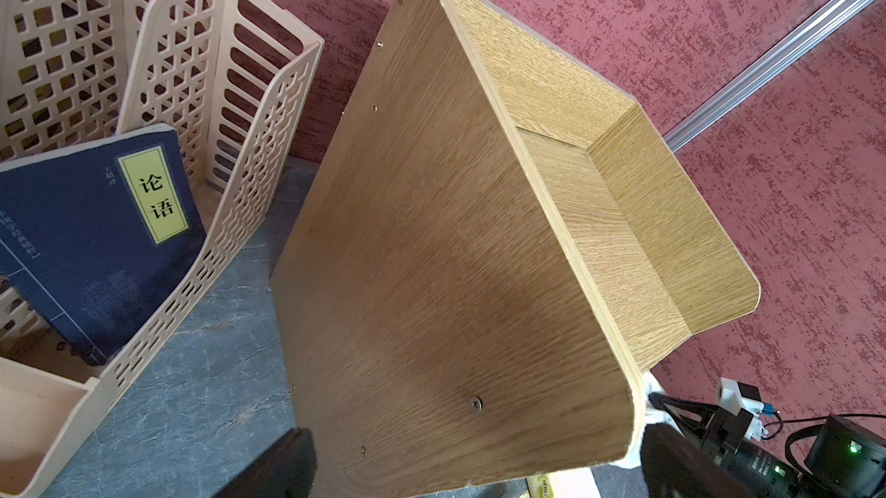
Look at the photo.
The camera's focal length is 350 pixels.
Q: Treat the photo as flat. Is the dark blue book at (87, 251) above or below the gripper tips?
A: above
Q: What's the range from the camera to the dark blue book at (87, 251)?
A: 0.28 m
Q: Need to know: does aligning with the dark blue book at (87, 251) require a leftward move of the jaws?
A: yes
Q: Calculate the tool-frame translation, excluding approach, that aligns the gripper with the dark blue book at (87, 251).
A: left by 0.32 m and down by 0.04 m
